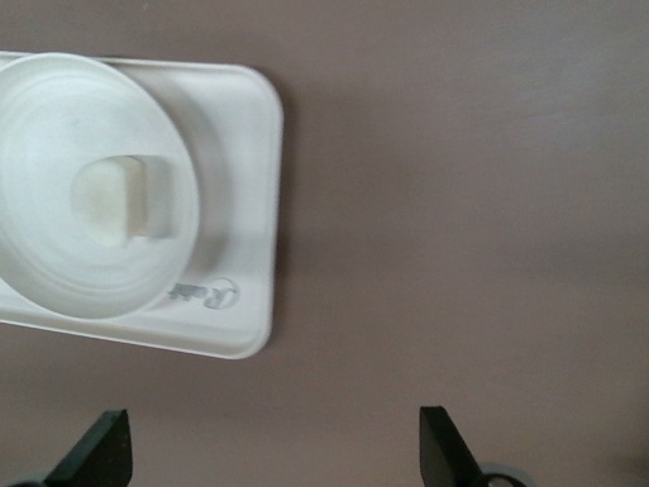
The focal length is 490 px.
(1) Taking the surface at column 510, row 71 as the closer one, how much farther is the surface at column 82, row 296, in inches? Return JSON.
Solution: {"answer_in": 4}
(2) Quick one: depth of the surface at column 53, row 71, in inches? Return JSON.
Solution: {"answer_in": 14}
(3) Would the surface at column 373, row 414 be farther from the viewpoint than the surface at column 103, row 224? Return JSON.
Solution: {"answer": true}
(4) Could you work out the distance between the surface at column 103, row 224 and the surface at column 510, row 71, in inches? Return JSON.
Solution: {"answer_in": 12}
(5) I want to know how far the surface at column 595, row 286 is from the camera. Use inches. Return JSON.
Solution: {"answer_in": 14}
